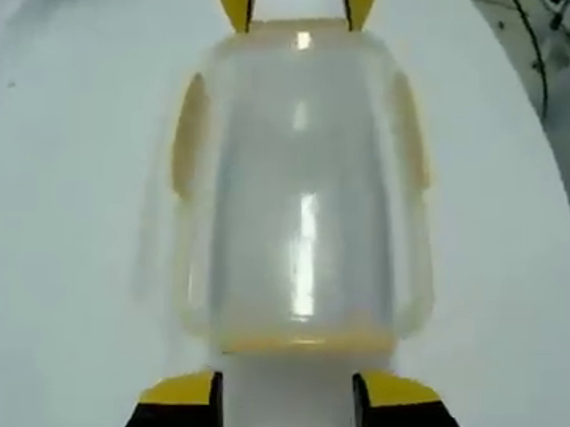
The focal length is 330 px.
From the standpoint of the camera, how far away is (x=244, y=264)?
203mm

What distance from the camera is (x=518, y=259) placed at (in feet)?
0.636

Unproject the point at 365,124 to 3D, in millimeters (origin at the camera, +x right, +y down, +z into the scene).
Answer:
(59, -66, 236)

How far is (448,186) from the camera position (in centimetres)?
21.8

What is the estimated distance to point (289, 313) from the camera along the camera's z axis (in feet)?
0.625

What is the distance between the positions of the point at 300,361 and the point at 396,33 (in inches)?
11.87

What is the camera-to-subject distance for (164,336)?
0.188m

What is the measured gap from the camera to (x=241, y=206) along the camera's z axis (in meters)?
0.217

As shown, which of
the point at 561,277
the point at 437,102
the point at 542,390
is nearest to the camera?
the point at 542,390

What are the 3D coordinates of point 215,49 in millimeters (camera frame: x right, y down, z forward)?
(-65, -154, 282)

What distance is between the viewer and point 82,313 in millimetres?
194

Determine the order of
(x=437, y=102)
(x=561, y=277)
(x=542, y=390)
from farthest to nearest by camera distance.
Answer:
1. (x=437, y=102)
2. (x=561, y=277)
3. (x=542, y=390)

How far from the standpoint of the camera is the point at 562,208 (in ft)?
0.677

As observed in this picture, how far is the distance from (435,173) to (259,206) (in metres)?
0.127

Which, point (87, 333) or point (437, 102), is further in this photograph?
point (437, 102)

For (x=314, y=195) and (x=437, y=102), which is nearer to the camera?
(x=314, y=195)

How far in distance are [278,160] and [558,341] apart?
0.249 meters

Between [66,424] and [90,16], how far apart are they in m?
0.471

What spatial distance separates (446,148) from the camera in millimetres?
230

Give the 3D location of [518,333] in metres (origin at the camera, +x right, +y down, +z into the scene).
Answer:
(0.159, 0.081, 0.174)

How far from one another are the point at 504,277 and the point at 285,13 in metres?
0.313

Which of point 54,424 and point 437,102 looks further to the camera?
point 437,102

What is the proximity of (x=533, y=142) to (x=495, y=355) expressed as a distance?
187 mm
